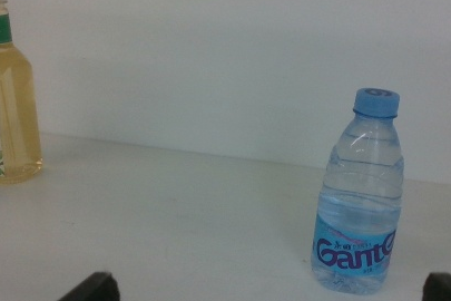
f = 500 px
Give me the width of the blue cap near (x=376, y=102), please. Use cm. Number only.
2.9
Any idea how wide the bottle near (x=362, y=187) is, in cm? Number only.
5.8
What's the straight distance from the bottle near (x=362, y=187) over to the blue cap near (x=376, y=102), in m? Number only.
0.065
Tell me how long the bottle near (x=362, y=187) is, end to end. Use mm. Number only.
164
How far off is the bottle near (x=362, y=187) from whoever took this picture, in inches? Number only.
14.8
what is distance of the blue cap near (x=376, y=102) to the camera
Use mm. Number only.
351
